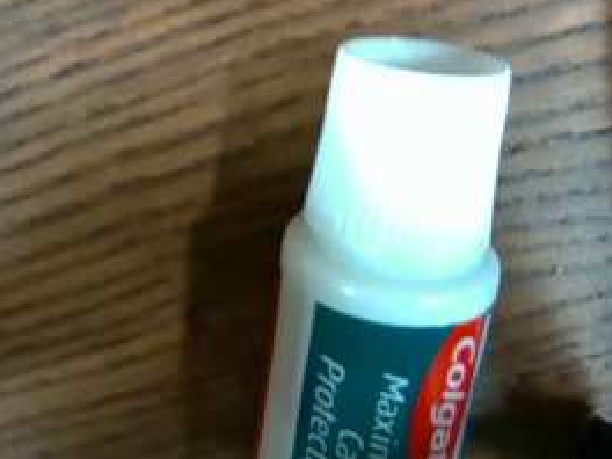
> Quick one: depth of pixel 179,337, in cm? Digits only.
9.2
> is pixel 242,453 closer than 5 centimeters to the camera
no
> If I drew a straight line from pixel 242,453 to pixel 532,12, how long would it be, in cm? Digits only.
6.4
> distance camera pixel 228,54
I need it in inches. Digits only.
3.1
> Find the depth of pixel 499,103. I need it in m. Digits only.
0.068
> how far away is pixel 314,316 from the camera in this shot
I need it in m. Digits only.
0.071
